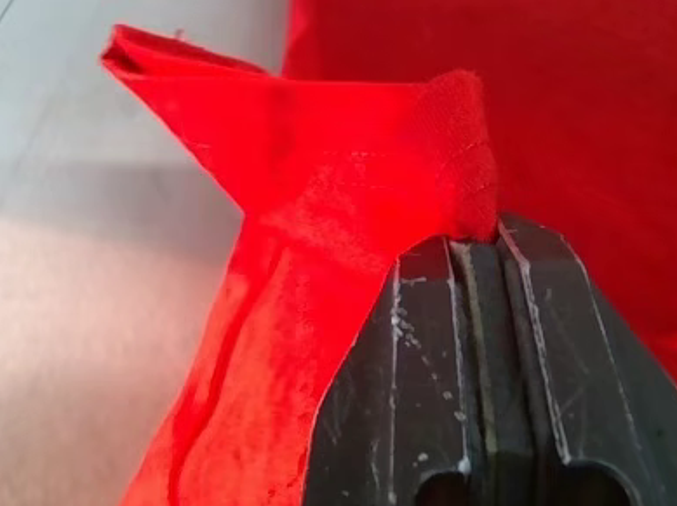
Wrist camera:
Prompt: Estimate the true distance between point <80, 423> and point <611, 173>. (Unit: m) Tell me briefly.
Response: Measured point to point, point <80, 423> and point <611, 173> are 0.158 m apart.

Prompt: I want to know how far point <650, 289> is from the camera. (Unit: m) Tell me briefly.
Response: Point <650, 289> has a depth from the camera of 0.183 m.

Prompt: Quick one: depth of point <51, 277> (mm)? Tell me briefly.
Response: Point <51, 277> sits 175 mm from the camera.

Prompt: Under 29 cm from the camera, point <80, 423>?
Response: yes

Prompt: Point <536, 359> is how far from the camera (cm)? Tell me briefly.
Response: Along the camera's viewing axis, point <536, 359> is 6.1 cm out.

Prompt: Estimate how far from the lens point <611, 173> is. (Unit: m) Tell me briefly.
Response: The depth of point <611, 173> is 0.200 m.

